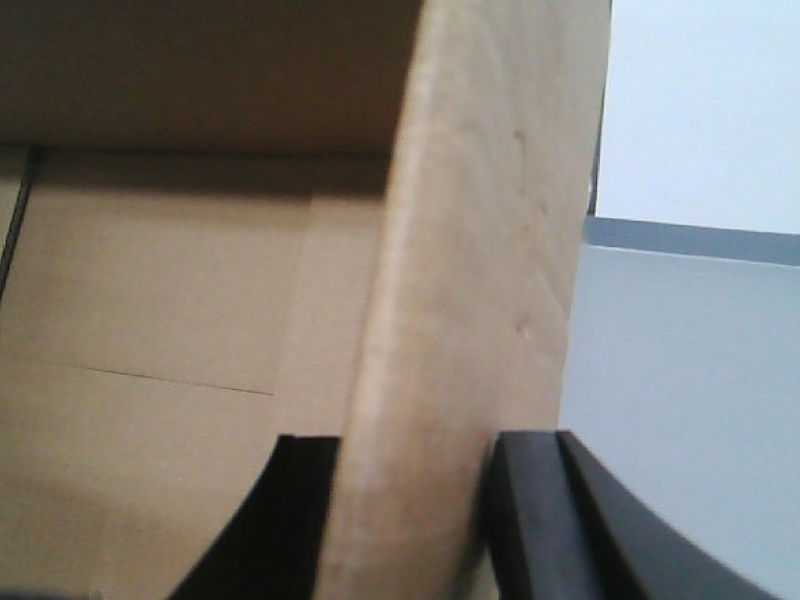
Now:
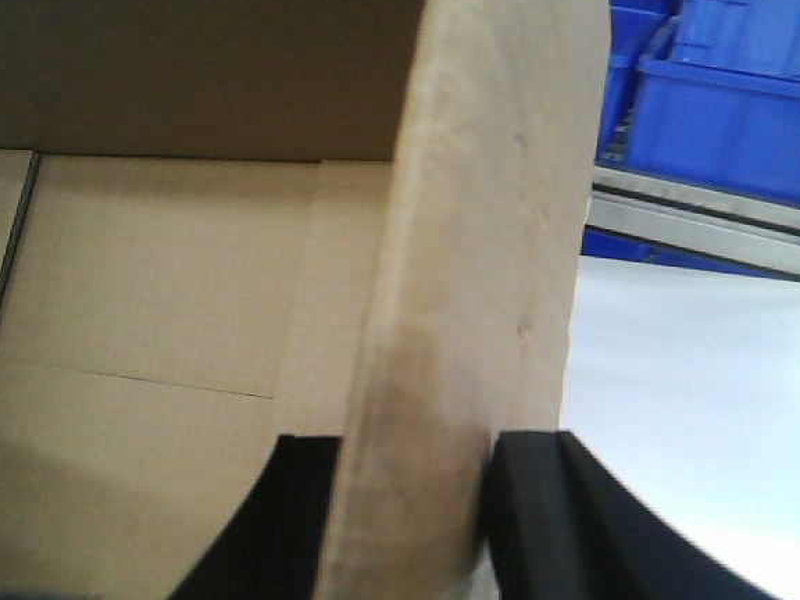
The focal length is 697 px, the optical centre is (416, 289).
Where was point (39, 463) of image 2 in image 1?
[41, 463]
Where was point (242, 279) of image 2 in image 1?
[243, 280]
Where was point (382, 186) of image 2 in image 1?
[383, 187]
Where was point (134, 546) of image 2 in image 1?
[135, 546]
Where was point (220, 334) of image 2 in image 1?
[221, 334]
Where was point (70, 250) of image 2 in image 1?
[71, 251]
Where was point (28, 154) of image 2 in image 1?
[26, 149]
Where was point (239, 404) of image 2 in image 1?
[241, 405]
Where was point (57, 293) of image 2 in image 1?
[59, 294]
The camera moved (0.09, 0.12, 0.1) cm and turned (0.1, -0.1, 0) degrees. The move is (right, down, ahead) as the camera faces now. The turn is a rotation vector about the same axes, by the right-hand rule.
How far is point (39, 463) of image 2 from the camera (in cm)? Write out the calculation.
In image 1: (41, 463)
Lens distortion: small
Without the rotation = (41, 463) rotated by (-0.1, 0.1, 0) degrees = (42, 464)
Parallax in x = 42 − 39 = 3 px, too small to triangulate
Depth ≈ 38.4 cm
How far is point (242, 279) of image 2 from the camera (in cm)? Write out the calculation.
In image 1: (243, 280)
Lens distortion: small
Without the rotation = (243, 280) rotated by (-0.1, 0.1, 0) degrees = (244, 281)
Parallax in x = 244 − 242 = 2 px, too small to triangulate
Depth ≈ 37.1 cm
